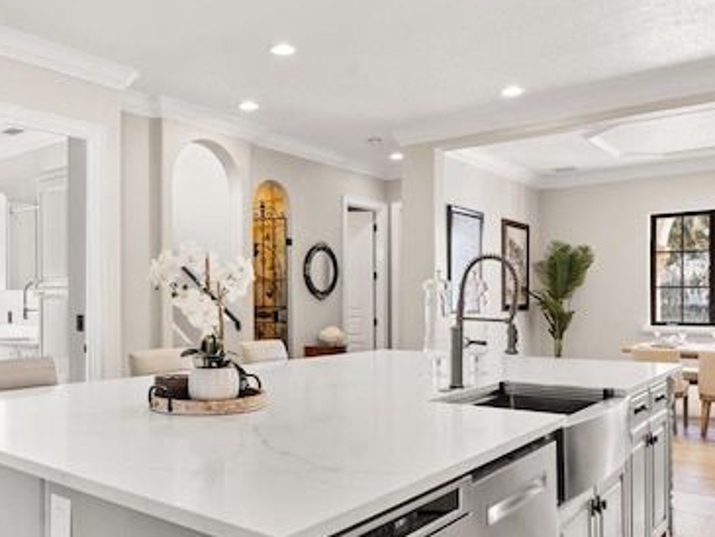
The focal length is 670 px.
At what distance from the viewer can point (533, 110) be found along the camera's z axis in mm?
5845

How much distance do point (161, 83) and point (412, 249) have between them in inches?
112

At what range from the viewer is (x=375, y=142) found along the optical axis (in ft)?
22.6

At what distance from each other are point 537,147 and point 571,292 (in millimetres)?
2384

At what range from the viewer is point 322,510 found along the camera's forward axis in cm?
106

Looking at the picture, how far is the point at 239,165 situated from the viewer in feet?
19.6

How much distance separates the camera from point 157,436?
5.26 feet

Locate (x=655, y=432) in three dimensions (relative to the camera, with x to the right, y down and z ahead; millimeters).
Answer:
(1297, 729, 3111)

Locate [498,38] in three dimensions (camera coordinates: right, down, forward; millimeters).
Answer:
(828, -1382, 4251)

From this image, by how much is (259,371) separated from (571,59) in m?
3.08

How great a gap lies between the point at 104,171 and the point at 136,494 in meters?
3.70

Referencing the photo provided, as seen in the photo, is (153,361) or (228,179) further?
(228,179)

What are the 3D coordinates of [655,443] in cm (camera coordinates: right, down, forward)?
(129, 78, 310)

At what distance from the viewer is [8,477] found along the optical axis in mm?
1462

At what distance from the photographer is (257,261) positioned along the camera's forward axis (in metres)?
7.08

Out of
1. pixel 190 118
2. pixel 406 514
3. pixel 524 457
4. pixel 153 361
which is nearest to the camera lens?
pixel 406 514

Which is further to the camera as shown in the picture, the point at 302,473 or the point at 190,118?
the point at 190,118

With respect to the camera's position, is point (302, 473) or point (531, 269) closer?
point (302, 473)

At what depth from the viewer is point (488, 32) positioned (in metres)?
4.15

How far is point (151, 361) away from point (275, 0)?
198 centimetres

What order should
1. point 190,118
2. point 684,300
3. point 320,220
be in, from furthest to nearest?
point 684,300 → point 320,220 → point 190,118

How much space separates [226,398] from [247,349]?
5.93 feet

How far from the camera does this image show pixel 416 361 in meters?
3.64
